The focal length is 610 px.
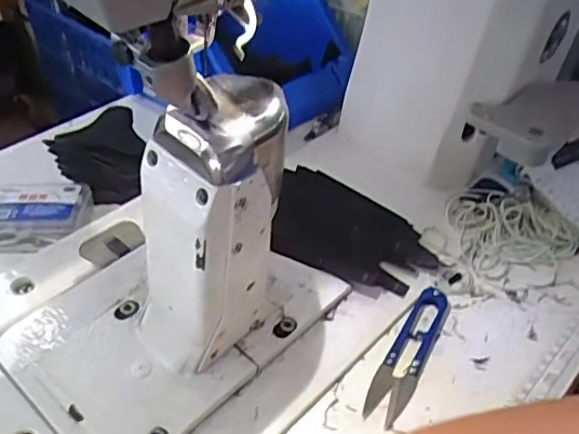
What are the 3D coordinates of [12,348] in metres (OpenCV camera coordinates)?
(-0.181, 0.086, 0.400)

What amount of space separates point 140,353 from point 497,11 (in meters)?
0.326

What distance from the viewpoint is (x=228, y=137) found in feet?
0.963

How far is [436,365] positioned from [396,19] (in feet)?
0.765

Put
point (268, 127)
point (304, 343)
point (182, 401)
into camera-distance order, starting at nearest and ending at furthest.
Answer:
point (268, 127) → point (182, 401) → point (304, 343)

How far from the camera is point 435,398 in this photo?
15.51 inches

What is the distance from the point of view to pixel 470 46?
465mm

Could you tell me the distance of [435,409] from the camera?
38.8 cm

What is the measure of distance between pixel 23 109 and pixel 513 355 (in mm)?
2020

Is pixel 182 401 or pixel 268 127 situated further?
pixel 182 401

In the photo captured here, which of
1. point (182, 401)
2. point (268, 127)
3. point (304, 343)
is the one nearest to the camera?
point (268, 127)

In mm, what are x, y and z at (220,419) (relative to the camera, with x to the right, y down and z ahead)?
(-42, 124, 374)

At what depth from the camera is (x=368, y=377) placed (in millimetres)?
409

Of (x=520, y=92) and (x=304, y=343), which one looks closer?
(x=304, y=343)

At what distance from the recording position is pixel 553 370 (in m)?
0.410

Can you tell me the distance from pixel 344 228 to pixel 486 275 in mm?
118

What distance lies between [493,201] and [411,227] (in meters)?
0.080

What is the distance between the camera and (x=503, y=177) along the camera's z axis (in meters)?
0.553

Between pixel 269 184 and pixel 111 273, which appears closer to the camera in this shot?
pixel 269 184

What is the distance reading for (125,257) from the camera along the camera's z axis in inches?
17.99

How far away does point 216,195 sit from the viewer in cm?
29.9

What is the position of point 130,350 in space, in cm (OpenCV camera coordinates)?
(-10.3, 8.7, 39.7)

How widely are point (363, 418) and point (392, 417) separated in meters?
0.019
